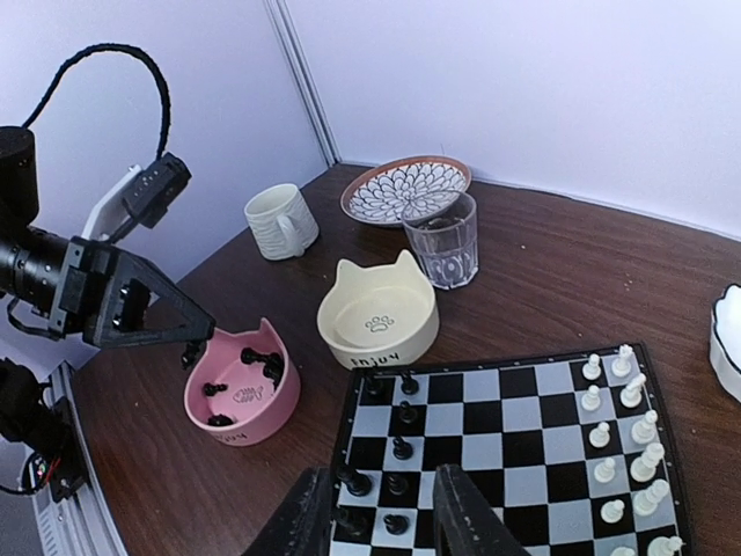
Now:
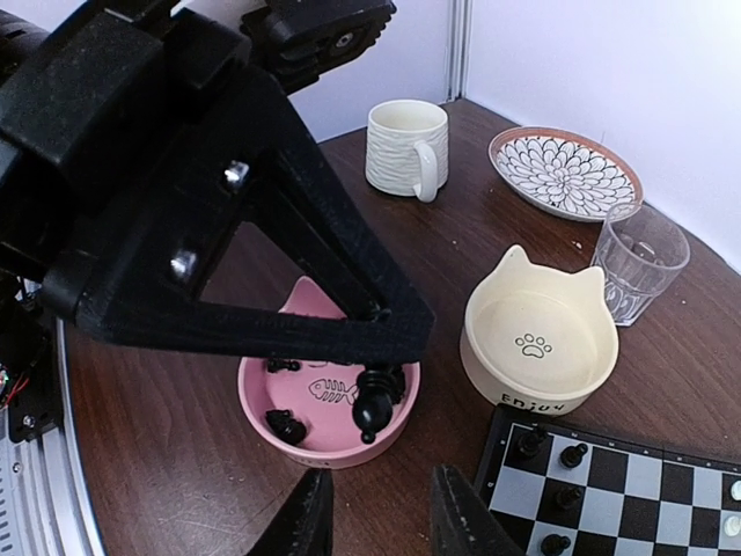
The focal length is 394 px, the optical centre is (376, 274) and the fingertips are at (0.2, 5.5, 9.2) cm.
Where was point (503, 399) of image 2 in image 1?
[354, 364]
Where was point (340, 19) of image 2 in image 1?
[155, 195]
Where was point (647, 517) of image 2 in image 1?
[489, 414]
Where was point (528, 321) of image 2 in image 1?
[374, 308]
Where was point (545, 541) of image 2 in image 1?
[397, 449]
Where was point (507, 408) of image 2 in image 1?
[360, 369]
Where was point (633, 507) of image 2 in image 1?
[474, 410]
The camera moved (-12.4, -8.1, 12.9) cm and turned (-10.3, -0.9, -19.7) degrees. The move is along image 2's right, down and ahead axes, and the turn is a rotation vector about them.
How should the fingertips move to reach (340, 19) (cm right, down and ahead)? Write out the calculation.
Same point in image 1: (155, 195)
Lens distortion: too large to triangulate
Depth by eye: about 10.6 cm
Right of the camera: about -1.1 cm
Down from the camera: about -8.1 cm
From the fingertips = (right, down, depth) - fingertips = (-1.1, -8.1, 10.6) - (0.2, 5.5, 9.2) = (-1.3, -13.6, 1.4) cm
Between the fingers? no
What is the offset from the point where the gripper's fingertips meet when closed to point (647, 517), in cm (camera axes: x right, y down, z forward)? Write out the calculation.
Same point in image 1: (489, 414)
Lens distortion: too large to triangulate
Depth by eye: about 19.1 cm
Right of the camera: about 18.8 cm
Down from the camera: about 16.8 cm
From the fingertips = (right, down, depth) - fingertips = (18.8, 16.8, 19.1) - (0.2, 5.5, 9.2) = (18.6, 11.3, 9.9) cm
Between the fingers? no
